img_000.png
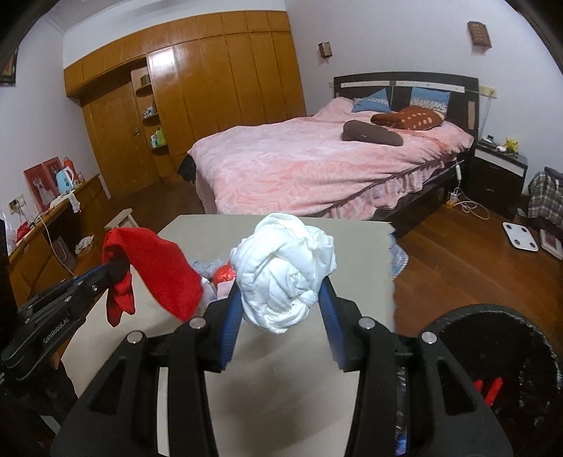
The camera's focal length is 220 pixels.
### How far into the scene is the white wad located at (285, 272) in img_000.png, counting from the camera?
98 mm

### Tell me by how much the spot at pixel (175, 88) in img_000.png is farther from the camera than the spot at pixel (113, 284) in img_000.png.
2074 mm

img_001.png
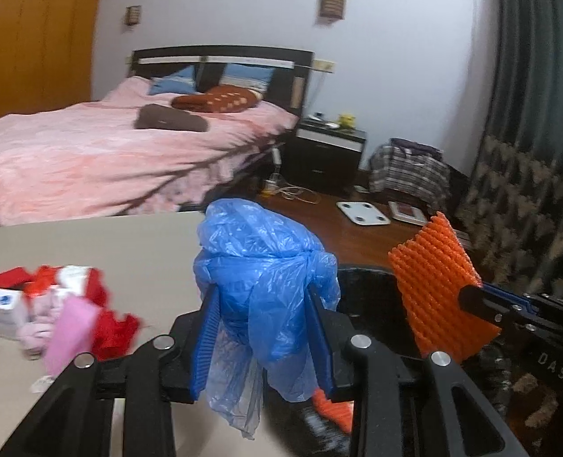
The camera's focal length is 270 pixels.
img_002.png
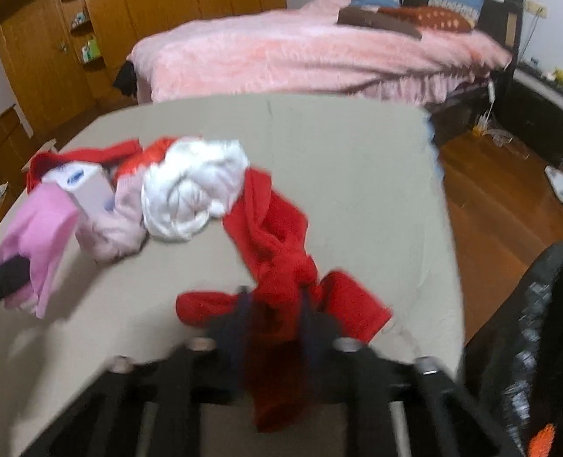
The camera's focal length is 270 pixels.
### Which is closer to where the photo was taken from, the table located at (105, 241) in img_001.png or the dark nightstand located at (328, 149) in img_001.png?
the table

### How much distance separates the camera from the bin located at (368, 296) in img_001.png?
406 mm

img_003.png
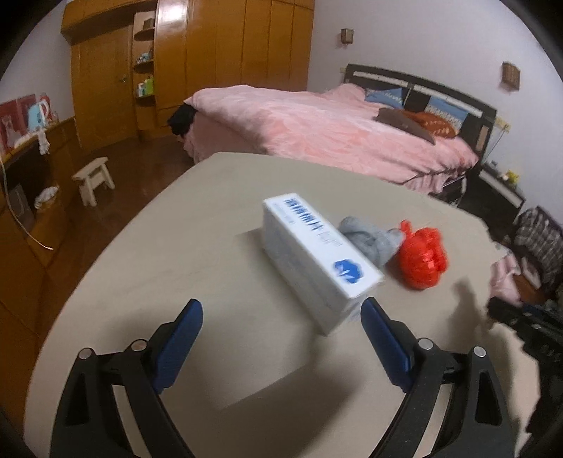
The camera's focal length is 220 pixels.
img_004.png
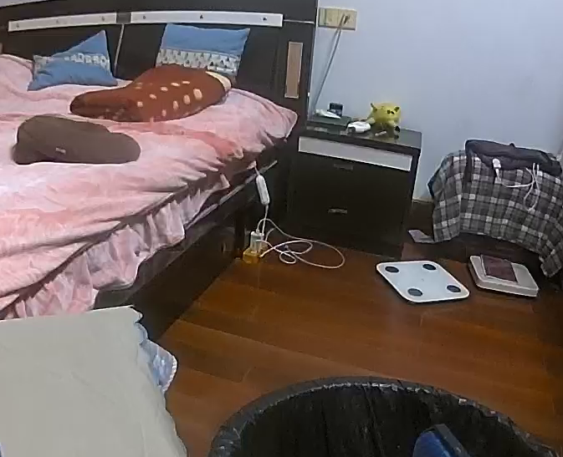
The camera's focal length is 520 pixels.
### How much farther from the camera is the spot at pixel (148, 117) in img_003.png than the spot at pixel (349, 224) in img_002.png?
1943 mm

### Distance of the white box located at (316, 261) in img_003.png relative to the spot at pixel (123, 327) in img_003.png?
159 mm

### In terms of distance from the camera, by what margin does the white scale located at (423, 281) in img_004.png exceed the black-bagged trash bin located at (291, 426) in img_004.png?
1389 mm

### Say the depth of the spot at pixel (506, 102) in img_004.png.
2060 mm

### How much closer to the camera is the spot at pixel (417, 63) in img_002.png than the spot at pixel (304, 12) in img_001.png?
1019 mm

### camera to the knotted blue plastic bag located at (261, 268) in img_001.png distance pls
116 mm

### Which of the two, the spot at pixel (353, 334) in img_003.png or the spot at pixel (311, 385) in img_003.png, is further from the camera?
the spot at pixel (353, 334) in img_003.png

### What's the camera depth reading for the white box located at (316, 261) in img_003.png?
128 mm

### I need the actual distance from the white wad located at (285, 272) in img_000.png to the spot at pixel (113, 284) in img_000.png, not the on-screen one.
151 mm

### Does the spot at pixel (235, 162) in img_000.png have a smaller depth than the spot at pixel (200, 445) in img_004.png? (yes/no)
yes

